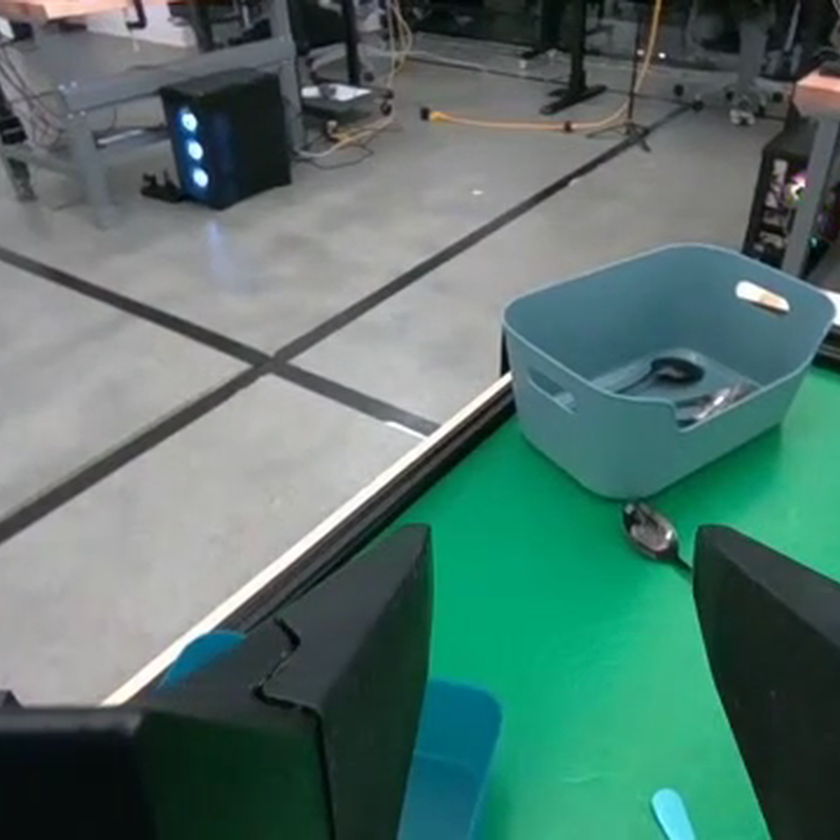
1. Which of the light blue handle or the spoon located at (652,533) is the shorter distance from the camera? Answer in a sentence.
I'd say the light blue handle.
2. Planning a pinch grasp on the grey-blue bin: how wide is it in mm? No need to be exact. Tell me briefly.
Approximately 292mm.
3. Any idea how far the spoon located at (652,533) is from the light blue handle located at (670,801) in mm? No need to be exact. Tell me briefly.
198mm
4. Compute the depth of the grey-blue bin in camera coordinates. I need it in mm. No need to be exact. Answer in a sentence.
The depth is 756mm.
